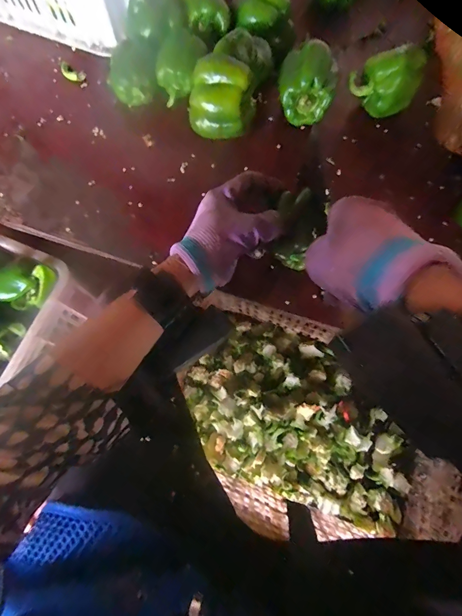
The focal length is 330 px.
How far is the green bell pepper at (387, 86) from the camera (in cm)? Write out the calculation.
Edges: (361, 104), (426, 53)
Physical size ≈ 10.4 cm
Apparent size = √((426 − 361)² + (104 − 53)²) = 83 px
Distance from the camera = focal length × physical size / apparent size = 330 × 10.4 / 83 = 41.3 cm
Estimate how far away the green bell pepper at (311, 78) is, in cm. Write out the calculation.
Edges: (308, 39), (307, 126)
Physical size ≈ 10.8 cm
Apparent size = √((308 − 307)² + (126 − 39)²) = 87 px
Distance from the camera = focal length × physical size / apparent size = 330 × 10.8 / 87 = 41.0 cm
